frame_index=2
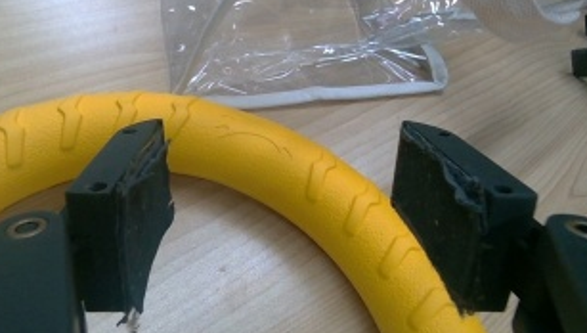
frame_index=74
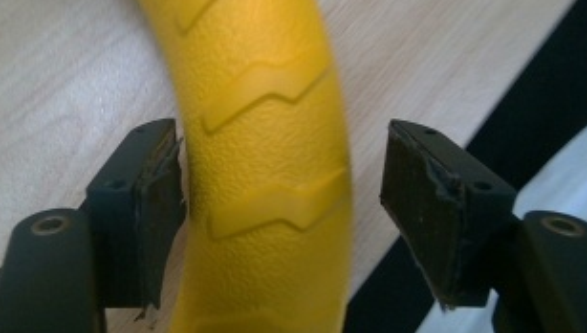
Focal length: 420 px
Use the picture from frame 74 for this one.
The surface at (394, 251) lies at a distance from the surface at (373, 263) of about 8 mm.
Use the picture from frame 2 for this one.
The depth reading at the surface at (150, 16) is 295 mm.
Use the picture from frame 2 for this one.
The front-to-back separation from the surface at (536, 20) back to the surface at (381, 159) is 50 mm.
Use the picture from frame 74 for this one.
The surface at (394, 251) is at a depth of 141 mm.
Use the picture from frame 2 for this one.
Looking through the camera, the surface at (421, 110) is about 307 mm away.
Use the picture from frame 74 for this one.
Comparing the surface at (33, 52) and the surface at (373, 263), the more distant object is the surface at (373, 263).
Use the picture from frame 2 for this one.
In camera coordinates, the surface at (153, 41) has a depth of 281 mm.
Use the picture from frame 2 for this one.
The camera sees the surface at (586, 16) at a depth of 420 mm.
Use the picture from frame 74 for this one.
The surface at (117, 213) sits 69 mm from the camera.
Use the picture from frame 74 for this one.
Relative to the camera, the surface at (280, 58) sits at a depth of 90 mm.
